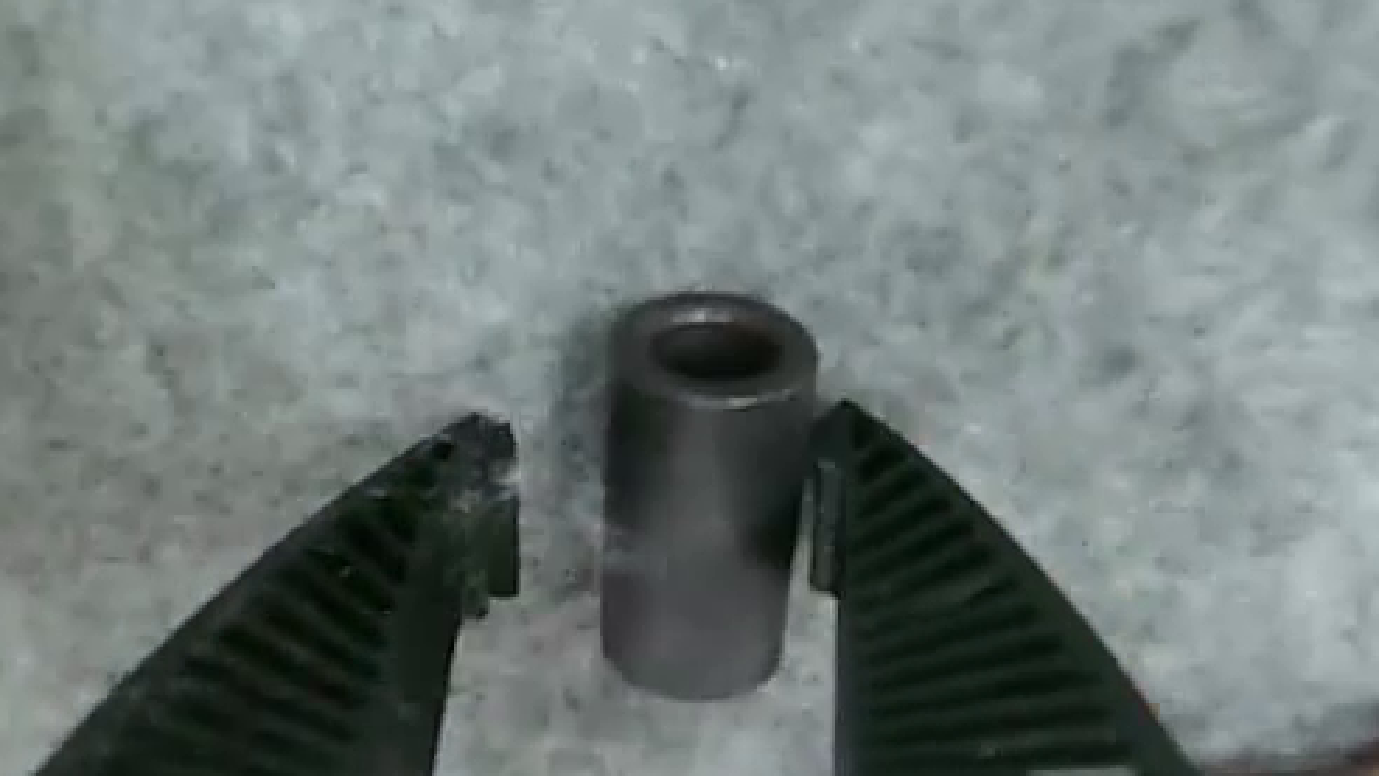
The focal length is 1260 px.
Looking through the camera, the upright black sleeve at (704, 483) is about one hundred six millimetres away.
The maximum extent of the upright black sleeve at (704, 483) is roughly thirty-nine millimetres.
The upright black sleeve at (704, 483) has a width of seventeen millimetres.
